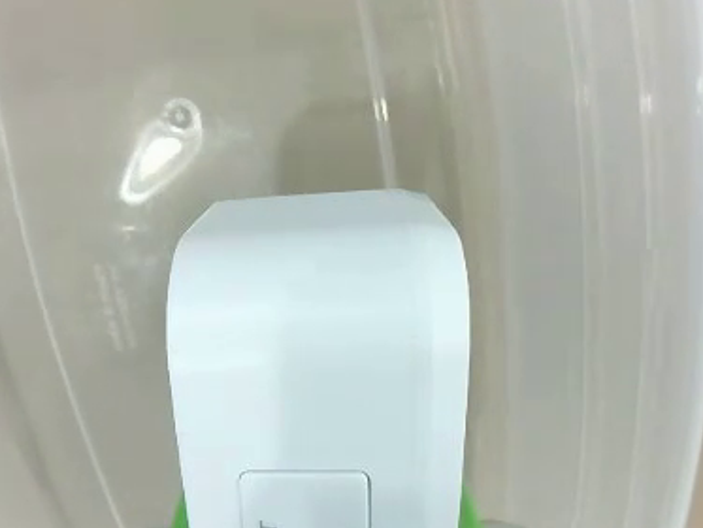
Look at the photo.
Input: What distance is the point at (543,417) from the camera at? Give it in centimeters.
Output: 22.7 centimeters.
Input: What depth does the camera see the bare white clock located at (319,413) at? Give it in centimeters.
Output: 9.7 centimeters.
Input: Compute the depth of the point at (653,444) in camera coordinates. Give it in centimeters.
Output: 13.0 centimeters.
